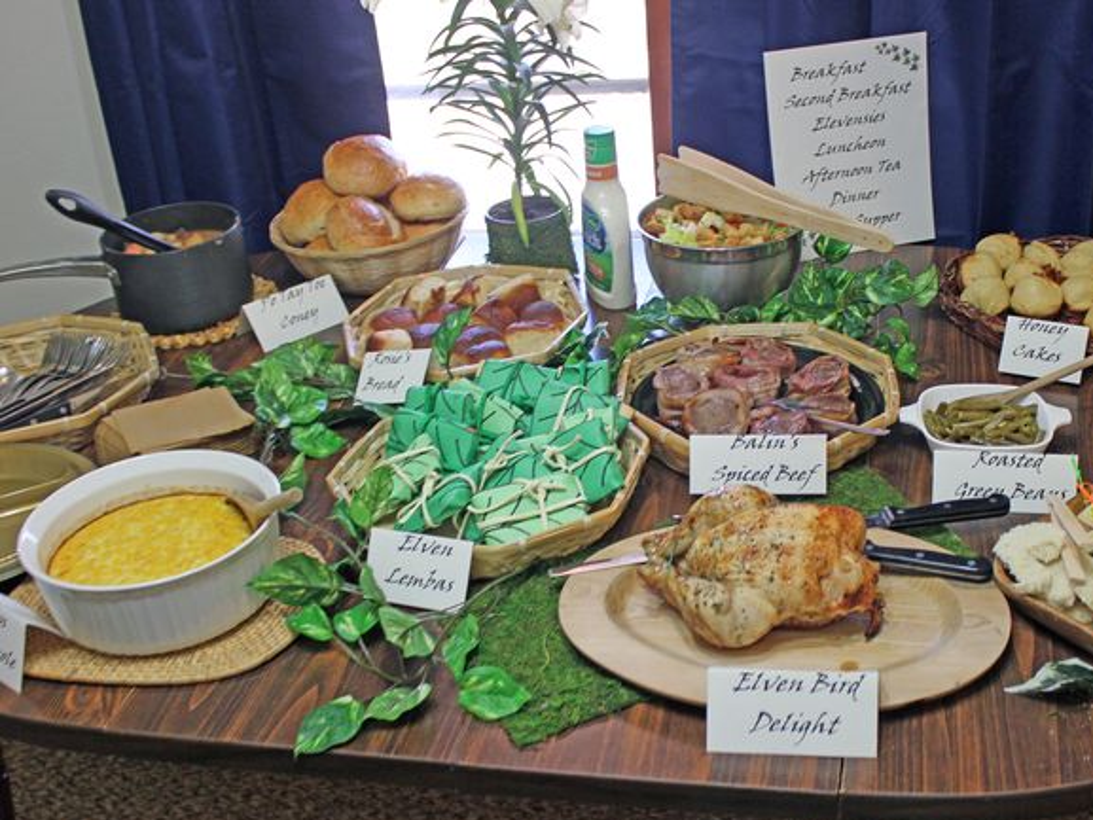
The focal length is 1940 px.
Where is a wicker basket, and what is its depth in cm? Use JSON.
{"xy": [533, 544], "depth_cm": 175.3}
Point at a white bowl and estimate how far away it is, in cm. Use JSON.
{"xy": [152, 599], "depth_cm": 164.2}
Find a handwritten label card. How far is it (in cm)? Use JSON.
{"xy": [855, 129], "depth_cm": 233.3}
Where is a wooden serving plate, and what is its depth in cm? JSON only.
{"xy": [900, 654], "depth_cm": 166.4}
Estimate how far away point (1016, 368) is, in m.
2.071
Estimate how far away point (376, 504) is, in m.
1.781
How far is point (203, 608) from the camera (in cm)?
166.8
